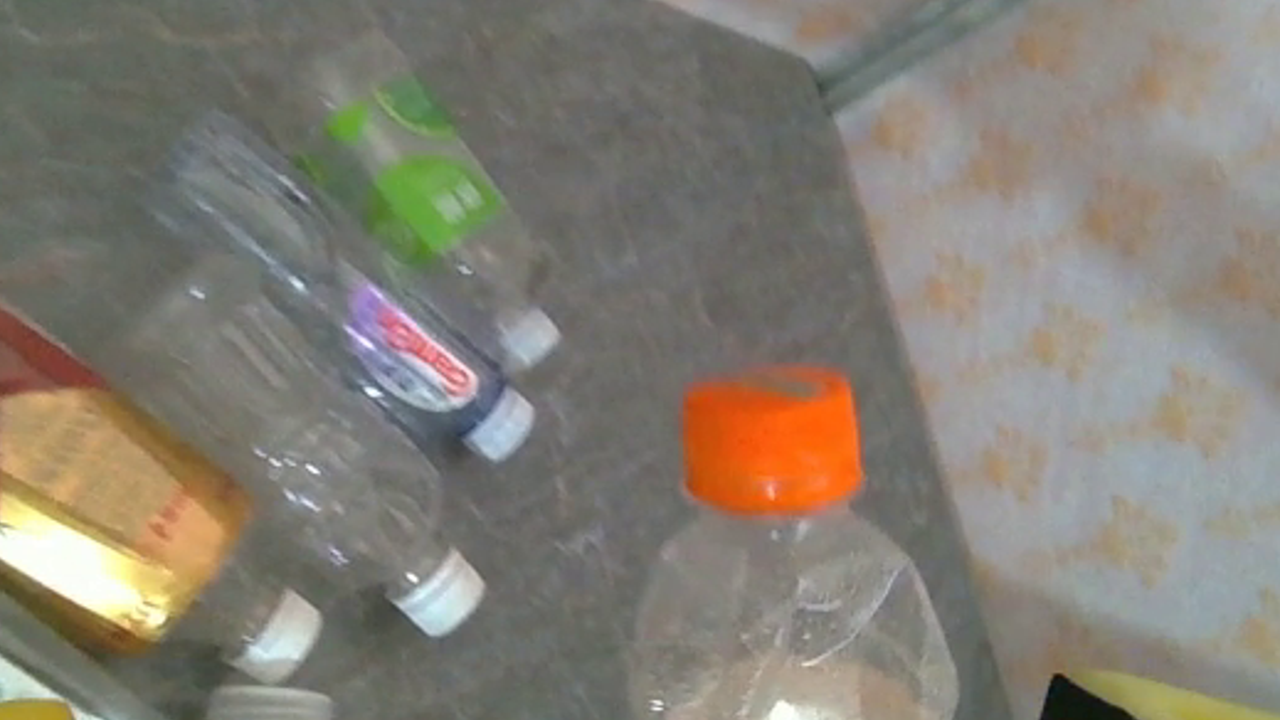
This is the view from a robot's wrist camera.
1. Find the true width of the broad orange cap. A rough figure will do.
I'd put it at 3 cm.
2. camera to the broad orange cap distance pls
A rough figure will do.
About 16 cm.
